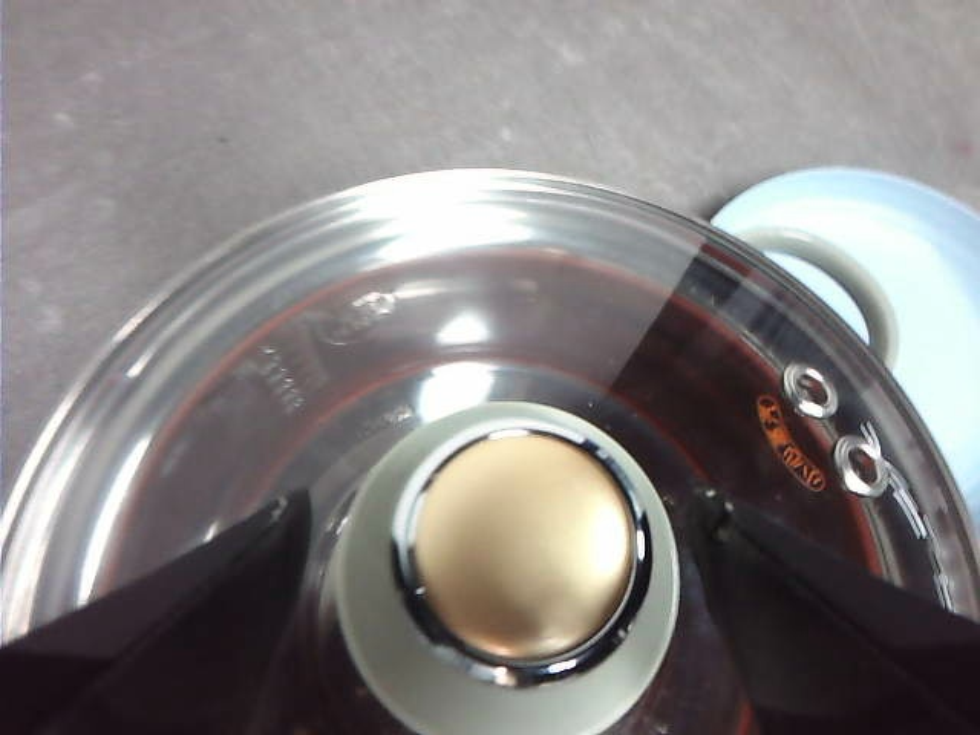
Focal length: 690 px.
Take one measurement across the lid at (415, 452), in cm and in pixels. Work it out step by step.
Real span: about 24.0 cm
Opposite edges: (32, 452), (936, 452)
Span in the image = 936 - 32 = 904 px
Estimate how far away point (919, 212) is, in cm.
38.3
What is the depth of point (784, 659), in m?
0.098
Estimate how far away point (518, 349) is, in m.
0.247
